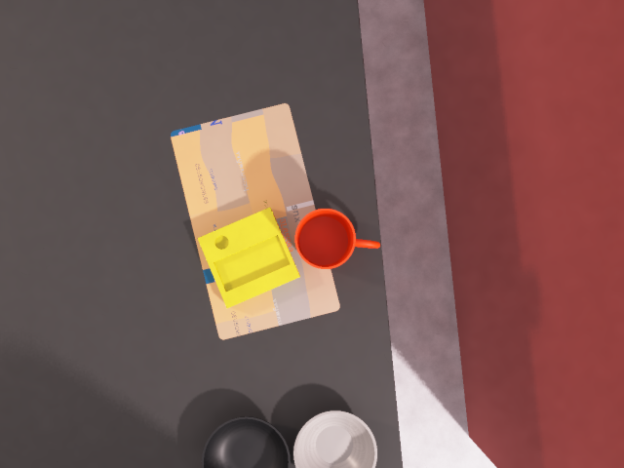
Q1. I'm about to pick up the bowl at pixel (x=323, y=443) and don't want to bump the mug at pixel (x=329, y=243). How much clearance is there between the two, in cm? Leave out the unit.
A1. 21.7

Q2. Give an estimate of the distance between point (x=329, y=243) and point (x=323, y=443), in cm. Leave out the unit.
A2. 31.8

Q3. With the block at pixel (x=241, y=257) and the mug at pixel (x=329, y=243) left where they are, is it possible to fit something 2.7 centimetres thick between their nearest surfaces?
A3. no

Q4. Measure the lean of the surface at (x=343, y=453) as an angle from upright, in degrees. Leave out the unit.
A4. 89

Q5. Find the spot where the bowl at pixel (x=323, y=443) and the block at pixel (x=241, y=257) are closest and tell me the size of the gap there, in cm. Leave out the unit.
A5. 20.3

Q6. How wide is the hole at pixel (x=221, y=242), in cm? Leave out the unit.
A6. 2.2

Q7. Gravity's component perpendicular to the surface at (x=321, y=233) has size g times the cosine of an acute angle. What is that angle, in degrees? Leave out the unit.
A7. 0

